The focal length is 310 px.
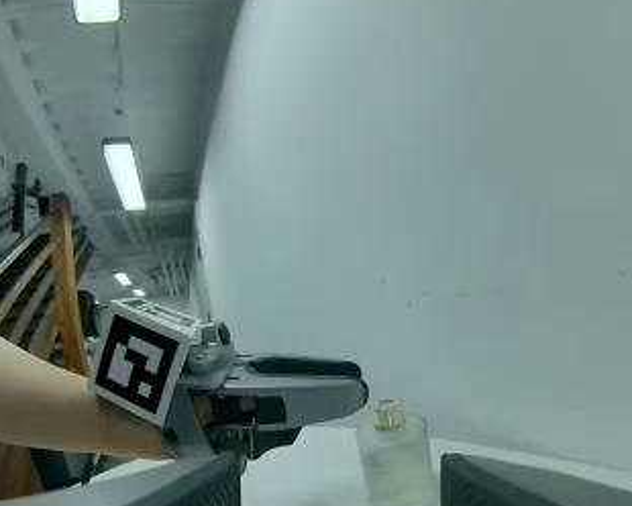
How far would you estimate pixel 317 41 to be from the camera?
0.624 metres

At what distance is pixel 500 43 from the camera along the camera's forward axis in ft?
0.893

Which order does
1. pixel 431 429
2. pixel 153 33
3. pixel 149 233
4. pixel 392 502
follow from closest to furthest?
1. pixel 392 502
2. pixel 431 429
3. pixel 153 33
4. pixel 149 233

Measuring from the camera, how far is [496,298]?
31.1 centimetres

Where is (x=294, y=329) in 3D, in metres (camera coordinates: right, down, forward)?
(-0.065, 0.226, 0.891)

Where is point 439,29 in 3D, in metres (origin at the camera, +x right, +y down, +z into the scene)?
(0.151, -0.288, 0.340)

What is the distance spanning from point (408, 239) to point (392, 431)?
0.273 metres

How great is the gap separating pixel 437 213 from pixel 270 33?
87.4cm

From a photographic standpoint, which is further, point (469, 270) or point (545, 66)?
point (469, 270)

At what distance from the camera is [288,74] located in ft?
2.558

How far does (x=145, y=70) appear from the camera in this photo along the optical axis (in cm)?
184.6

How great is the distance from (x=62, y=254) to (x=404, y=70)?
3001mm

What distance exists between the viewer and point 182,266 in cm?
358.3

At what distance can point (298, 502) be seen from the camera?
0.295 m

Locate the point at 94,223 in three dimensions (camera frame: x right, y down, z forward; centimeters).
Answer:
(-255.7, -40.9, 318.2)

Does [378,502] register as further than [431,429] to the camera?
No

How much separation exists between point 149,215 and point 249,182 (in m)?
2.736

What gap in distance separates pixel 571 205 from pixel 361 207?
340 mm

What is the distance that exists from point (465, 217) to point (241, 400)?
310 millimetres

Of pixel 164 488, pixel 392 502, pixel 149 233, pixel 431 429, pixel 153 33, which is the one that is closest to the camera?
pixel 164 488

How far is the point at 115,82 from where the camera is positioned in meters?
1.858

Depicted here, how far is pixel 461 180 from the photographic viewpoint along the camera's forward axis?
345 mm

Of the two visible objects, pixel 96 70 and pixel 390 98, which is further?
pixel 96 70
